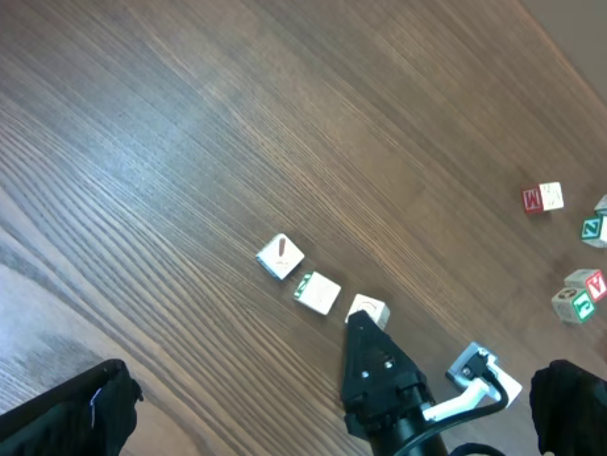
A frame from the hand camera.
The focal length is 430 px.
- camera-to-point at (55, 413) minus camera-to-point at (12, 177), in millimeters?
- approximately -298 mm
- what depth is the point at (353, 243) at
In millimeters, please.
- approximately 434 mm
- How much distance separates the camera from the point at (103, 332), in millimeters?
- approximately 376 mm
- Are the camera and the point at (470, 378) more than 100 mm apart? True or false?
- true
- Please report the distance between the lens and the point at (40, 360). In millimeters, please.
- approximately 365 mm
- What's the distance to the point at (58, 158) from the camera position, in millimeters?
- approximately 381 mm
